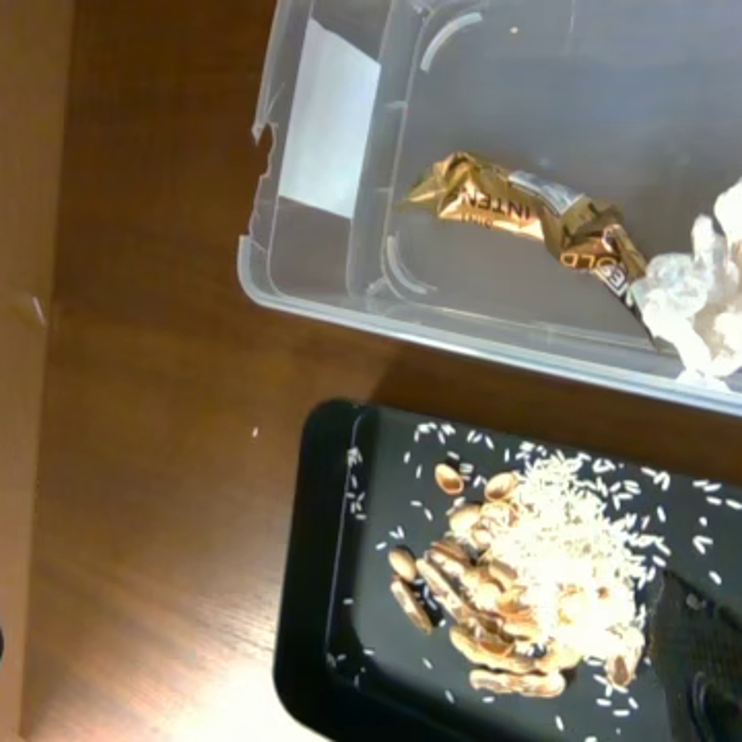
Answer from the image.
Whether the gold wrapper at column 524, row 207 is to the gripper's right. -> Yep
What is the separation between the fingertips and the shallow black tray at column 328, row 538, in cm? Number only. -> 31.0
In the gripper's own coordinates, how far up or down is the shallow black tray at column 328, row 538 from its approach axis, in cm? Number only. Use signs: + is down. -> 19.2
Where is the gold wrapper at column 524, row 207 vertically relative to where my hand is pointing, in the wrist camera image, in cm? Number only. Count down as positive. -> -0.5
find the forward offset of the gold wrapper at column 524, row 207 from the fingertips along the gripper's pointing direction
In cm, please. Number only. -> 23.9
